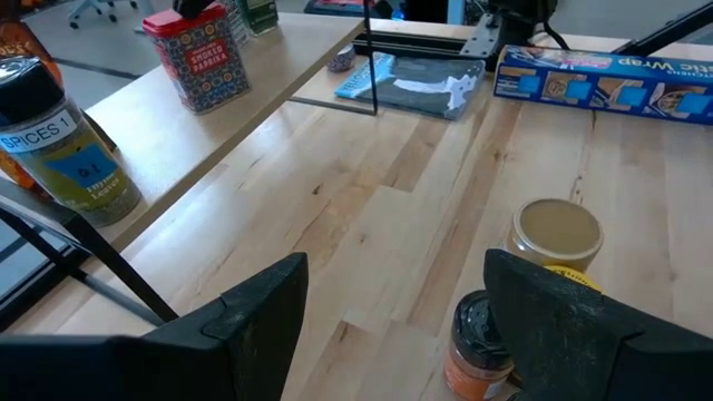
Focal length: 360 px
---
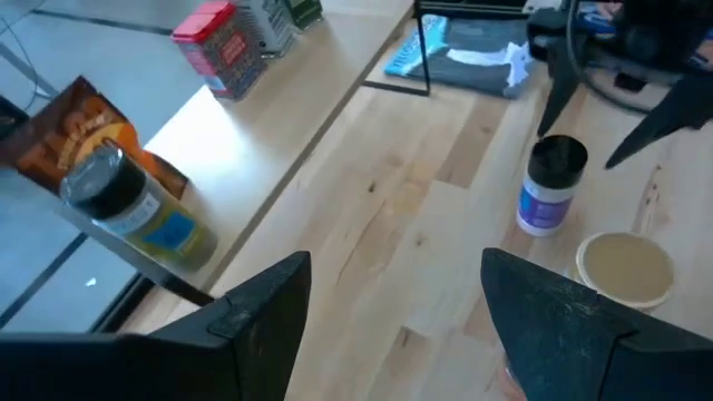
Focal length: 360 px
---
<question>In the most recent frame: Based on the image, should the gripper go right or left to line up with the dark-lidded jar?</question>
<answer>left</answer>
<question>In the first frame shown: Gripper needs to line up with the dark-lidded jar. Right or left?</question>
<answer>left</answer>
